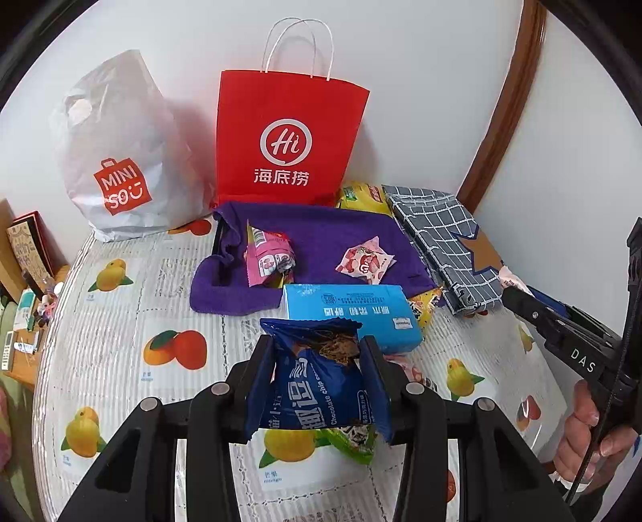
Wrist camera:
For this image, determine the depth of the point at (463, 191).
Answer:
635 mm
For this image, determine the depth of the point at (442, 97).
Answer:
411 mm
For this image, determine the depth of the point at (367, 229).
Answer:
474 mm
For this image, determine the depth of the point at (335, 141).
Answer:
363 mm
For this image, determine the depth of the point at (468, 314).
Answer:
367 mm
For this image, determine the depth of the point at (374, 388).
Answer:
85 mm
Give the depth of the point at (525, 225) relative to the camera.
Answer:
474 mm
